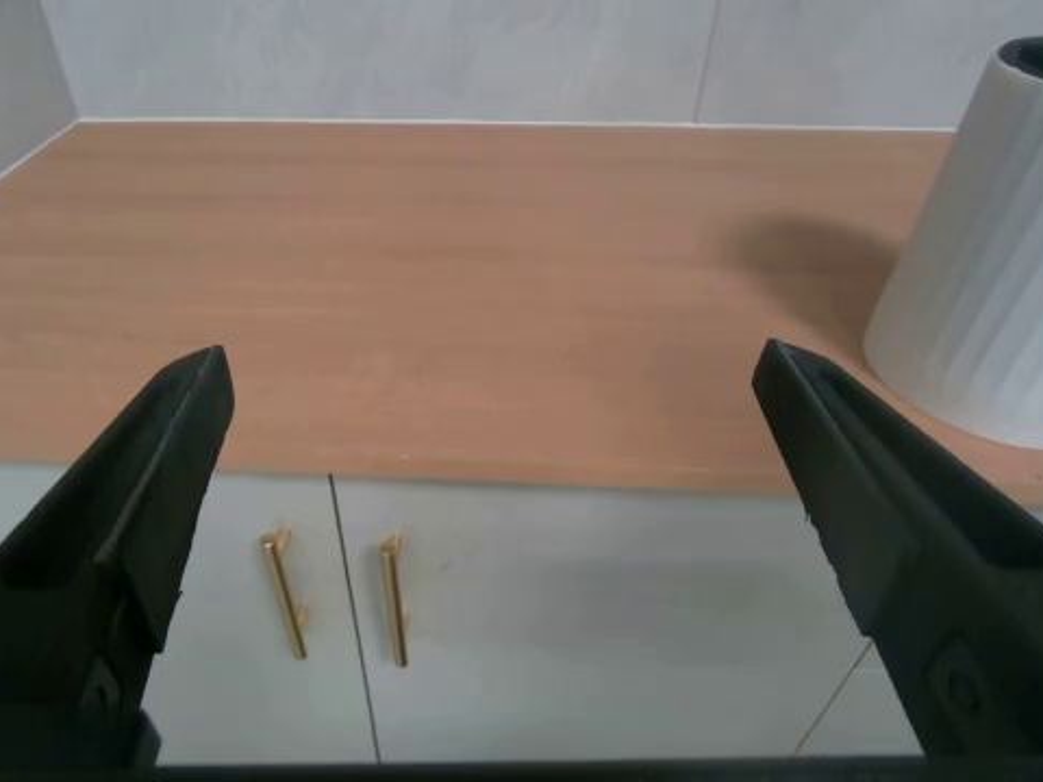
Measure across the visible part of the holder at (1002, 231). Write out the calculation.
Real size ~ 22.3 cm
Edge pixels: (1002, 46), (1002, 442)
Apparent size = 442 - 46 = 396 px
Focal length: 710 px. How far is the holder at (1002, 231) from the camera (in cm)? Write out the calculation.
Distance from the camera = focal length * real size / apparent size = 710 * 22.3 / 396 = 40.0 cm
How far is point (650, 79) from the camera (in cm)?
84.3
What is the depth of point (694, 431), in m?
0.433
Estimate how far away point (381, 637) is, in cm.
59.1
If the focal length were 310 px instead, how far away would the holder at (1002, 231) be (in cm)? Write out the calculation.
Distance from the camera = focal length * real size / apparent size = 310 * 22.3 / 396 = 17.5 cm
